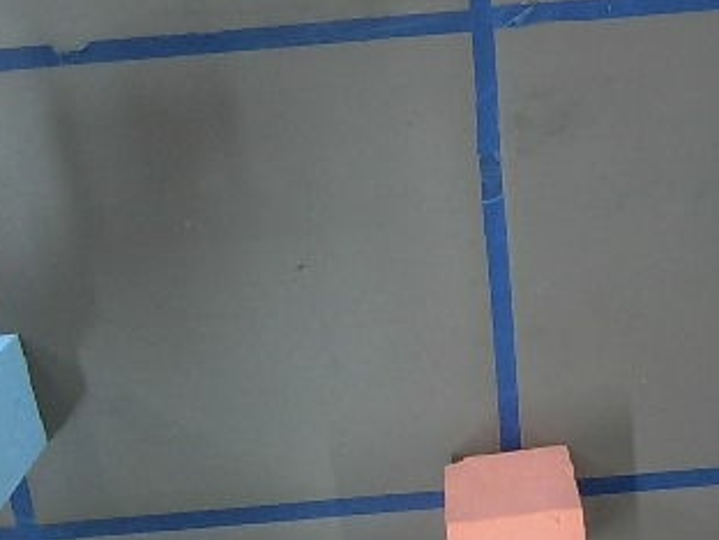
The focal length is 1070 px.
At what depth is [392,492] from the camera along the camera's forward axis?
1.796 ft

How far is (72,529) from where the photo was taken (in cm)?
56.7

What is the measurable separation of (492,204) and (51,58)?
0.207 metres

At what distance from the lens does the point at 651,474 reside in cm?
53.4

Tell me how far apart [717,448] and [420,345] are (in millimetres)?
158

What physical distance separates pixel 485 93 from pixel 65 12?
188mm

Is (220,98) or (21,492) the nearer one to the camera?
(220,98)

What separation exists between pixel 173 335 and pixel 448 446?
0.144 metres

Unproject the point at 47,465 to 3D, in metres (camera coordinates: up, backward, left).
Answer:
(-0.095, -0.556, 0.152)

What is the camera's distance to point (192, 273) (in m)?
0.516

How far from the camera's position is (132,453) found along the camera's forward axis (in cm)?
55.0

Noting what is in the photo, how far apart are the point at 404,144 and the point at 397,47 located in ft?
0.145

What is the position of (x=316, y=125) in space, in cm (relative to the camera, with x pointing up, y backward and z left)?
(6.5, -48.6, 1.9)

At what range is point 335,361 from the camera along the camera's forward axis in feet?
1.724

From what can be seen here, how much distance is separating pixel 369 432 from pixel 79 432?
0.141 metres

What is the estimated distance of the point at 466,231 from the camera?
0.498 meters

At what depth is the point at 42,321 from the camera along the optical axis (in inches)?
20.85

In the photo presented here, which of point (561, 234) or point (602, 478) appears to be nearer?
point (561, 234)

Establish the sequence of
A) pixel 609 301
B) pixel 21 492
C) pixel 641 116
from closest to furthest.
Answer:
1. pixel 641 116
2. pixel 609 301
3. pixel 21 492

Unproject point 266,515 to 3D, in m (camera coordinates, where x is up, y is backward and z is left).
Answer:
(-0.122, -0.557, 0.046)

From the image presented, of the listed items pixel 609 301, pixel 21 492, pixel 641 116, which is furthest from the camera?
pixel 21 492

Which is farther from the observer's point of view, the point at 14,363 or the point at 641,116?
the point at 14,363

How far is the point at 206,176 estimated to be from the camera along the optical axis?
49.8 centimetres
